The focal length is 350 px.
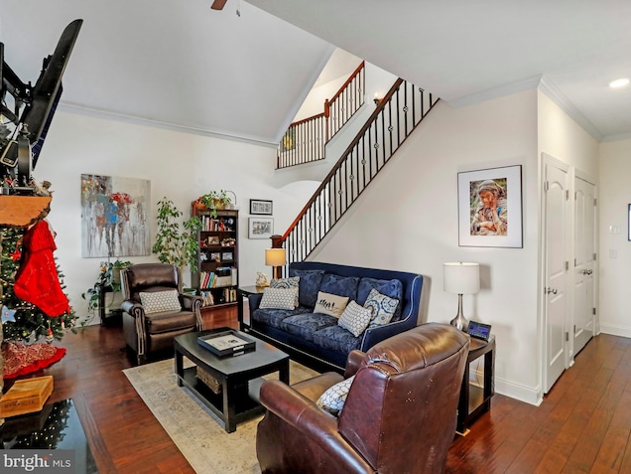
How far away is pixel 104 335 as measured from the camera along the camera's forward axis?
4.74 m

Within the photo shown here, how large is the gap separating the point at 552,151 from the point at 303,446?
10.5ft

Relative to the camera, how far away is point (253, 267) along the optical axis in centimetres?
710

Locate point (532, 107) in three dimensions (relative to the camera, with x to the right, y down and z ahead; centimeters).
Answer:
(180, -107, 288)

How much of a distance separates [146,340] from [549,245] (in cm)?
408

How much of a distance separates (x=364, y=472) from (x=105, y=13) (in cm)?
528

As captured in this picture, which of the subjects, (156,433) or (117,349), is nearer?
(156,433)

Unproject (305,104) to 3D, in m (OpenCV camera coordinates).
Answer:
(-0.25, -3.22, 8.43)

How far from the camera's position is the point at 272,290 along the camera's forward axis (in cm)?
435

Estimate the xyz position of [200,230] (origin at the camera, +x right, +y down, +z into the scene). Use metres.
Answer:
(-2.01, -0.12, 6.08)

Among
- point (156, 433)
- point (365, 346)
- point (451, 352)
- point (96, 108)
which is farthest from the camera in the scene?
point (96, 108)

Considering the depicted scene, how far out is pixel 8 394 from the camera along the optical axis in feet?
6.89

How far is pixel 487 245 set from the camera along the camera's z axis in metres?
3.16

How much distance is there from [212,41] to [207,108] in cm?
126

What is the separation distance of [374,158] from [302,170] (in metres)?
2.68

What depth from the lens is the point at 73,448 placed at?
68.7 inches

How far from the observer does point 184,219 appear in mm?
6195

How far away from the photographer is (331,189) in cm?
514

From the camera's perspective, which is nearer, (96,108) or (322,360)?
(322,360)

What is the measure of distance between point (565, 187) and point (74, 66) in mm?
6047

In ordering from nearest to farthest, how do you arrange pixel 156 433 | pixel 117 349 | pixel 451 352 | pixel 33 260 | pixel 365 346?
pixel 451 352, pixel 33 260, pixel 156 433, pixel 365 346, pixel 117 349

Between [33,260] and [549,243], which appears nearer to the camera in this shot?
[33,260]

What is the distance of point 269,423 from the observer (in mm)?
1893
